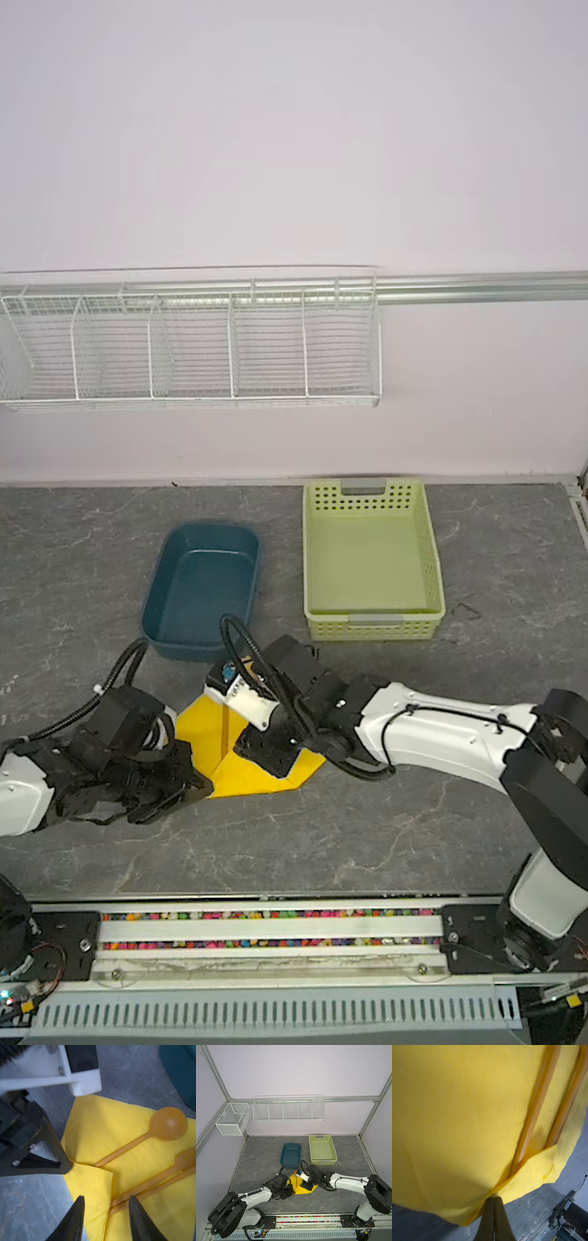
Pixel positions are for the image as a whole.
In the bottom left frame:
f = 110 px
1. Can you confirm the jaws are lined up with the paper napkin at pixel (x=109, y=1124) to within 2 centimeters? Yes or no?
No.
2. whats the distance gripper tips -> the spoon at pixel (x=166, y=1123)
Use a full sentence.
From the end effector fingertips to the spoon at pixel (x=166, y=1123) it is 11.6 centimeters.
3. how far till the fingertips are even with the paper napkin at pixel (x=109, y=1124)
Use a full sentence.
The forward distance from the fingertips along the gripper's axis to the paper napkin at pixel (x=109, y=1124) is 9.7 centimeters.
